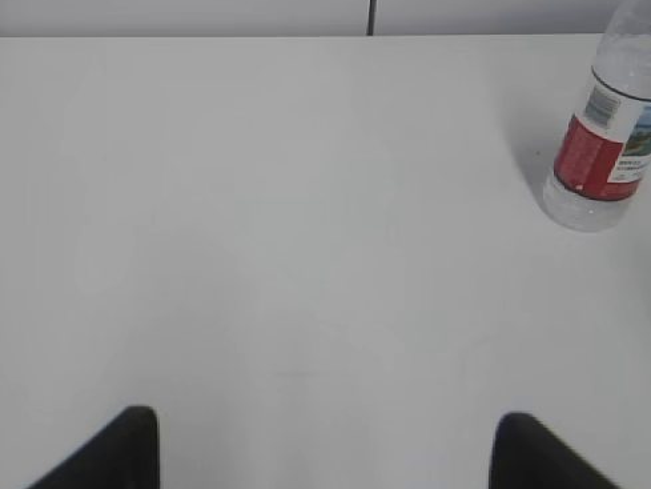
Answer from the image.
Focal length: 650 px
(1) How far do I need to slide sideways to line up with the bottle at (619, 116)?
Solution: Roughly 0.19 meters right.
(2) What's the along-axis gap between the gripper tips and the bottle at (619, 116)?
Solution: The bottle at (619, 116): 0.33 meters.
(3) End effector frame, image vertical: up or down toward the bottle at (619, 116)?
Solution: Camera frame says up.
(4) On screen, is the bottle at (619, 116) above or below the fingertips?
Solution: The bottle at (619, 116) appears above the fingertips in the picture.
